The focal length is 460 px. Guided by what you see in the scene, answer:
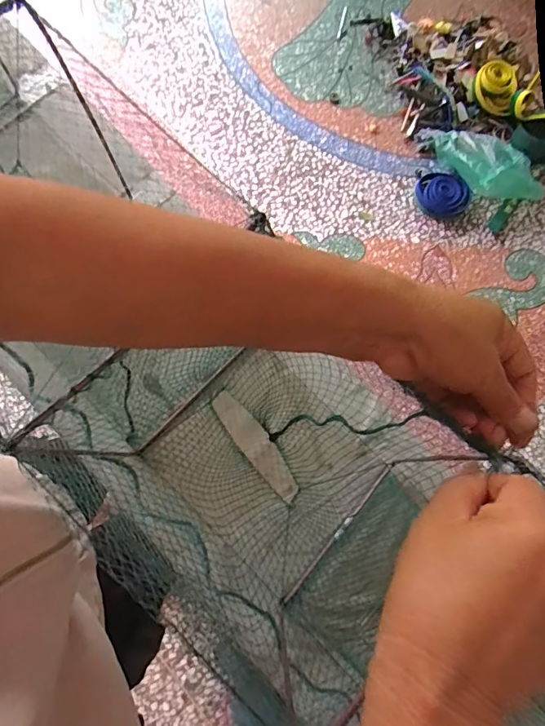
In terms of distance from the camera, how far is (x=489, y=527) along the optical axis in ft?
0.611

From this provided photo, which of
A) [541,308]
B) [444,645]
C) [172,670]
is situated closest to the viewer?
[444,645]

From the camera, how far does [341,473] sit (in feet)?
1.689

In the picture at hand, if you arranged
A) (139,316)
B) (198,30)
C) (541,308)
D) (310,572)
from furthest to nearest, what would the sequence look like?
1. (198,30)
2. (541,308)
3. (310,572)
4. (139,316)

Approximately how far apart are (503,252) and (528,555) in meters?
1.361

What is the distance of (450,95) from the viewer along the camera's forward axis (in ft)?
4.606

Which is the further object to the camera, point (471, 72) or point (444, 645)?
point (471, 72)

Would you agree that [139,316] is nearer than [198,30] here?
Yes

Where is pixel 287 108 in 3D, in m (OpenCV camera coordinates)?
(0.047, -0.790, 1.413)

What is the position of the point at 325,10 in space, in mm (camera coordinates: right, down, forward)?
(175, -1156, 1495)

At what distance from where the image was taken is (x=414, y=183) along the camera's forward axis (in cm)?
137.4

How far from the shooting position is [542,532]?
175 millimetres

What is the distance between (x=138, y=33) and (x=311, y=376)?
157.4cm

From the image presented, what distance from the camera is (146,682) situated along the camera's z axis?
3.462 feet

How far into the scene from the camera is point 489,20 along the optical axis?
151.7 cm

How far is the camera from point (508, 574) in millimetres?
173

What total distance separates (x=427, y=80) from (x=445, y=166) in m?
0.312

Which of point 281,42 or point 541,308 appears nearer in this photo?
point 541,308

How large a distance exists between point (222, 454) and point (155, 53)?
1.433 metres

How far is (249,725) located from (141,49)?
187.7 centimetres

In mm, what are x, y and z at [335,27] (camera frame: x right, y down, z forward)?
(207, -1099, 1494)

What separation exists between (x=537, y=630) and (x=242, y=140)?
4.745 feet

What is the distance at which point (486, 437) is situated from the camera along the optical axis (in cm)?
26.1
